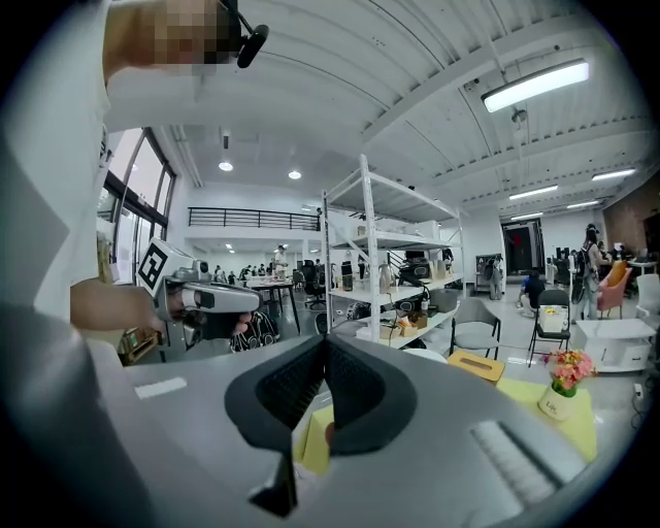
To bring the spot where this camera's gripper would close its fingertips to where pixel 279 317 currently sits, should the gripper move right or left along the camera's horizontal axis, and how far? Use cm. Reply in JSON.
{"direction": "left", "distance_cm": 92.7}

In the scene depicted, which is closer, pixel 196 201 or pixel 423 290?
pixel 423 290

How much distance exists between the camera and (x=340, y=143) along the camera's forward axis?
1614 mm

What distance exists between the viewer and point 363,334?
42.92 inches

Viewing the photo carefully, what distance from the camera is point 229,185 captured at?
6.112 m

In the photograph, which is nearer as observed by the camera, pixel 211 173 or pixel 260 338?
pixel 260 338

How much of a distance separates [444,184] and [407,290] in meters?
2.814

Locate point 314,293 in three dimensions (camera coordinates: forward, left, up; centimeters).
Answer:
(363.2, 30.4, -80.7)

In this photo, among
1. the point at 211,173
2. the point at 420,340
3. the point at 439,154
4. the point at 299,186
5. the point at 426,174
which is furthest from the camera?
the point at 299,186

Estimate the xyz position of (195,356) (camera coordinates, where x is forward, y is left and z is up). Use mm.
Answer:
(1321, 1527, -1130)

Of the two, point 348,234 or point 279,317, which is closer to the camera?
point 348,234

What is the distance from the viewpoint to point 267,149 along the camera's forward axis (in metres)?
4.456

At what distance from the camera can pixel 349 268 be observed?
1.311 m

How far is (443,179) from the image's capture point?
8.124 feet

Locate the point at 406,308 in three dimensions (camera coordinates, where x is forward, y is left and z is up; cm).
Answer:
(173.7, -97.4, -60.5)

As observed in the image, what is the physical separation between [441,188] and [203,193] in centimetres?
865.7

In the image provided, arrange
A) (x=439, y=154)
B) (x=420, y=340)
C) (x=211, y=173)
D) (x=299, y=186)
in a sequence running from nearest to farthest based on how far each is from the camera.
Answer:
(x=420, y=340), (x=439, y=154), (x=211, y=173), (x=299, y=186)

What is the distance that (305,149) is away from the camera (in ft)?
15.027

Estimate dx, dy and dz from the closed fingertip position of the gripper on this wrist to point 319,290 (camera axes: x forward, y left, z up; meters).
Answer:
(3.493, 0.173, -0.672)

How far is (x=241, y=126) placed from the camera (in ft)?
3.906

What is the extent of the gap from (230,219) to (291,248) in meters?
3.262

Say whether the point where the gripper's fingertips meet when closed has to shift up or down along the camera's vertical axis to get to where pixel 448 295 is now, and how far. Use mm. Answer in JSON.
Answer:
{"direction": "down", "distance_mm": 381}

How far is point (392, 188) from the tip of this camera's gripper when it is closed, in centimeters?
133.5

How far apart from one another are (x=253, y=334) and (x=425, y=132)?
3376mm

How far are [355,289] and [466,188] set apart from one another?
3976 mm

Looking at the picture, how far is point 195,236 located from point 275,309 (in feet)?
18.353

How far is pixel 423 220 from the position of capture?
2.156 metres
